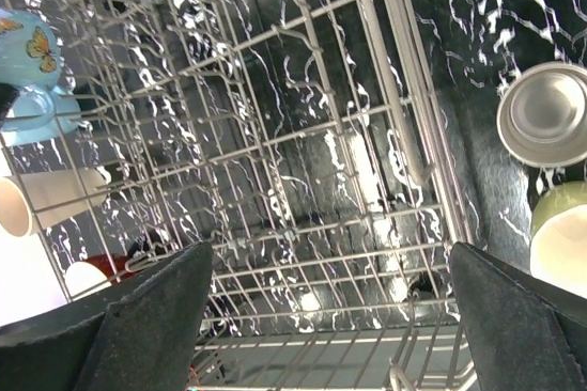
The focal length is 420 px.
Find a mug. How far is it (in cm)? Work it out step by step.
Pixel: (22, 44)
Endpoints: (24, 12), (24, 85)
Size in pixels = 85 - 12 = 73 px
True size ≈ 7.2 cm
Distance = focal length × true size / size in pixels = 420 × 7.2 / 73 = 41.4 cm
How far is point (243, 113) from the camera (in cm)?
52.0
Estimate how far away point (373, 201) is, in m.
0.481
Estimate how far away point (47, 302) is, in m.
0.823
